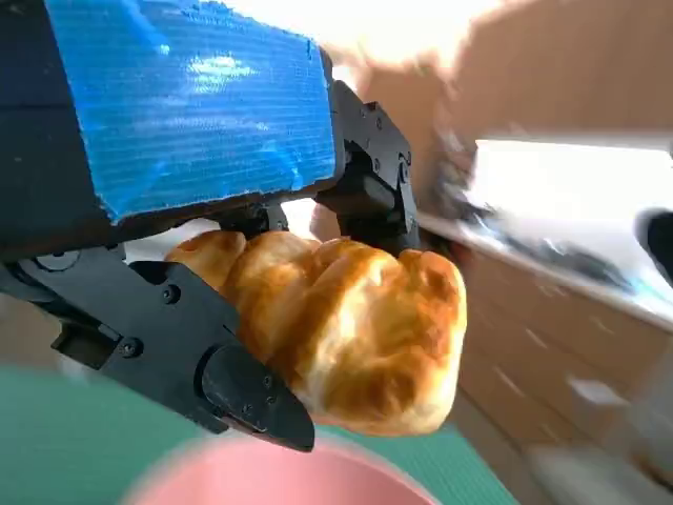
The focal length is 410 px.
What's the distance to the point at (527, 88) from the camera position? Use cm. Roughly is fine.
239 cm

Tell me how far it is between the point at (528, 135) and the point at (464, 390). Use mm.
1485 mm

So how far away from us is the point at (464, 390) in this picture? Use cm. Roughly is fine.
224 cm

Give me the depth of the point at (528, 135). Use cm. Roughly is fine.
234 cm

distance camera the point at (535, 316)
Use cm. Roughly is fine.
191 cm

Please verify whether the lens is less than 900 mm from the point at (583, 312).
no

